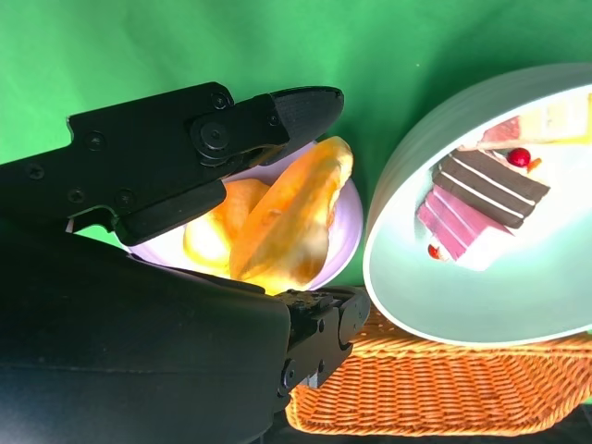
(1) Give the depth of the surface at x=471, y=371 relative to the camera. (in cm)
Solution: 43.9 cm
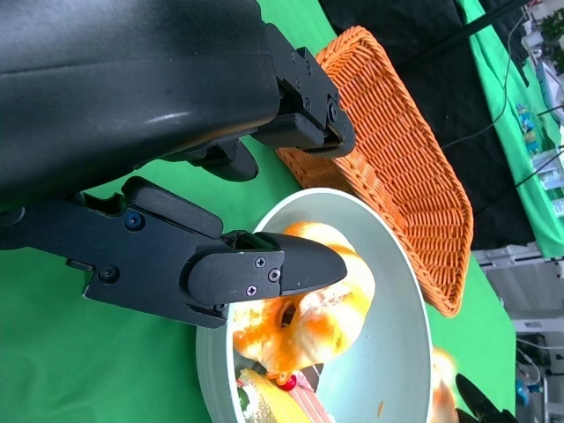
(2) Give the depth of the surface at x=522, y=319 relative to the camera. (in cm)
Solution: 115.8 cm
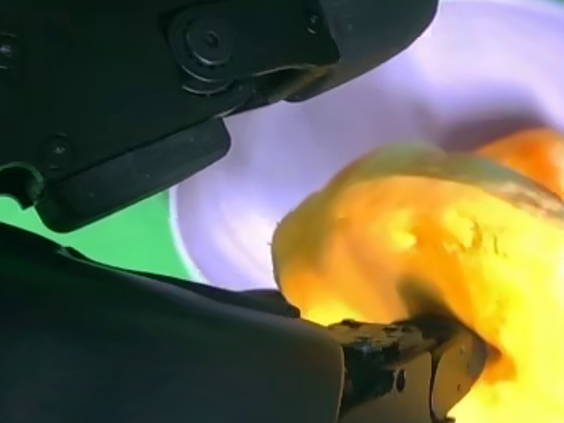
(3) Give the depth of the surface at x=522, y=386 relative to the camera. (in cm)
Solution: 14.3 cm
